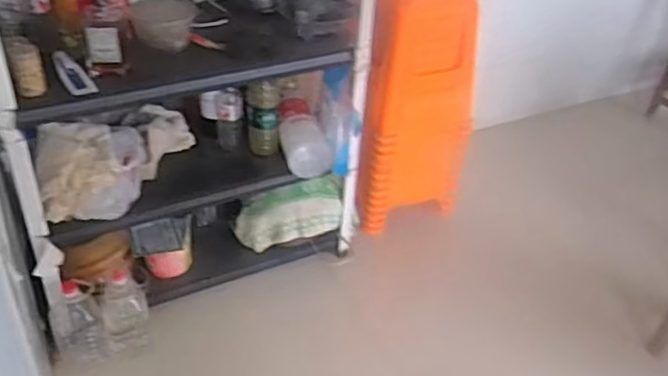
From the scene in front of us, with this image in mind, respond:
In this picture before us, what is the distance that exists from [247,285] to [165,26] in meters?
0.824

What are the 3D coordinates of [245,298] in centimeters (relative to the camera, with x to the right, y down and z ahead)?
(-27.6, 34.5, 200.9)

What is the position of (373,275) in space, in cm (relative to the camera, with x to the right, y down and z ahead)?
(13.4, 29.9, 222.5)

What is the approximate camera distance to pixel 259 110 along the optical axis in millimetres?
1844

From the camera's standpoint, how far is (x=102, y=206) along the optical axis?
160.7 cm

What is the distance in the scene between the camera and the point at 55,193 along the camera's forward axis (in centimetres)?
153.7

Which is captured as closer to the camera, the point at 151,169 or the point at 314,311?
the point at 151,169

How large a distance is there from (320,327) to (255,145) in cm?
65.3

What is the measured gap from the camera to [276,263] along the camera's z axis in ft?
6.581

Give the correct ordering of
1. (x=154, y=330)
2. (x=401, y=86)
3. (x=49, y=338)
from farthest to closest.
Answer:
(x=401, y=86)
(x=154, y=330)
(x=49, y=338)

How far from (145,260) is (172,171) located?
0.271 meters

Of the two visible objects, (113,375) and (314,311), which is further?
(314,311)

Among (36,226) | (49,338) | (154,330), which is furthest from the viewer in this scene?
(154,330)

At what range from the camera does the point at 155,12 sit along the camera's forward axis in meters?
1.668

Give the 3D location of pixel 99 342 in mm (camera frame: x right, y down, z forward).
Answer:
(-622, 408, 1702)

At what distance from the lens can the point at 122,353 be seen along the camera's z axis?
175.5 centimetres

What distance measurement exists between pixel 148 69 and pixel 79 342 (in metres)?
0.745

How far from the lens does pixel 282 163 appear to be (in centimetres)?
187.2

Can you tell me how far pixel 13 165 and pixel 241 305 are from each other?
0.828 meters

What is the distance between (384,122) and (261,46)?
0.589 meters

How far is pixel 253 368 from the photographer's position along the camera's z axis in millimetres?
2023

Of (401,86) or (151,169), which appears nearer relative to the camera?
(151,169)

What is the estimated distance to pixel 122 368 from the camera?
177.2cm
